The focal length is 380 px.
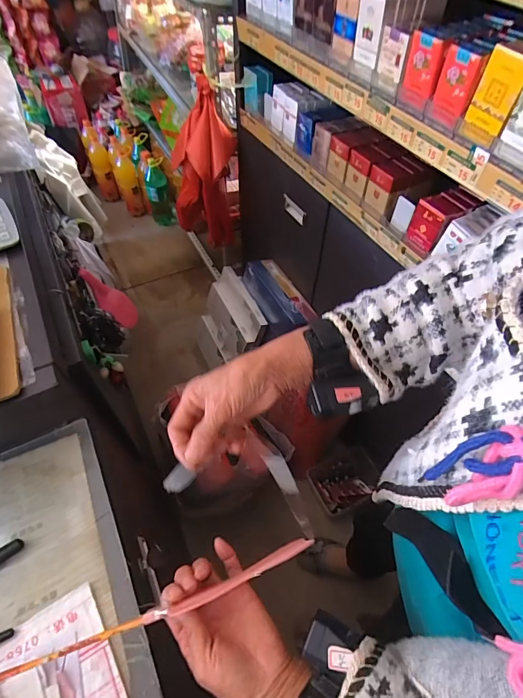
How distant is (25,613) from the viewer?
358 millimetres

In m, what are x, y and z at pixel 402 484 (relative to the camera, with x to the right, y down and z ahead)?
(0.126, 0.121, 0.341)

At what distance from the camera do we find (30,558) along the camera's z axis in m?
0.384

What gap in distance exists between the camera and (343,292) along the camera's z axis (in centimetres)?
91.7

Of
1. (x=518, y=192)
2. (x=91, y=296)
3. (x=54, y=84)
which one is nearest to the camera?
(x=518, y=192)

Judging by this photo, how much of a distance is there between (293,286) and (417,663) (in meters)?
0.952

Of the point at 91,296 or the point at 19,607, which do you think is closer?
the point at 19,607

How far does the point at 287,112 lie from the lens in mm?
854

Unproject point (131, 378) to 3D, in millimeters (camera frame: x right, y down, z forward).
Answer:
(-475, 108, 1385)

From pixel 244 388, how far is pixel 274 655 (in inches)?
8.79

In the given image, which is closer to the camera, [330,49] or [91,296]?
[330,49]

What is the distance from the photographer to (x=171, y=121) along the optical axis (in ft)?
5.385

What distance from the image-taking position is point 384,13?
0.537 metres

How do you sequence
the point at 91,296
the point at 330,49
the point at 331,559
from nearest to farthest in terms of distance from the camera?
1. the point at 330,49
2. the point at 91,296
3. the point at 331,559

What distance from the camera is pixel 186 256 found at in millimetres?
1874

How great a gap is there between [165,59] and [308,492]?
5.476 feet

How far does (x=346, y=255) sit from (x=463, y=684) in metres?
0.765

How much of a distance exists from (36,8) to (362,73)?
234.0cm

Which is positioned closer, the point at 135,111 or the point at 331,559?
the point at 331,559

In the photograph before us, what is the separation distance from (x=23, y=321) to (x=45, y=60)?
2.543 m

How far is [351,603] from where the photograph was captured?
1000 mm

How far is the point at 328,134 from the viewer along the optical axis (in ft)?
2.525

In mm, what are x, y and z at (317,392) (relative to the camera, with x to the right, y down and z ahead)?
(50, 38, 339)
